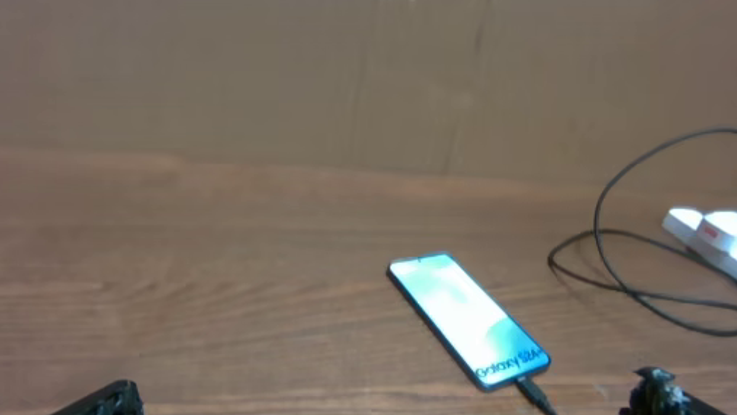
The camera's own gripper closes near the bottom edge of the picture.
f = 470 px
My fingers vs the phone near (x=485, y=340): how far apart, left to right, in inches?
That's 3.7 in to the right.
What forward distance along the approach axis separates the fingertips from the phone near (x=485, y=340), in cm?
24.6 cm more.
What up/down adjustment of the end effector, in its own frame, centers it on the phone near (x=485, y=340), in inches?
It's 6.9 in down in the gripper's frame.
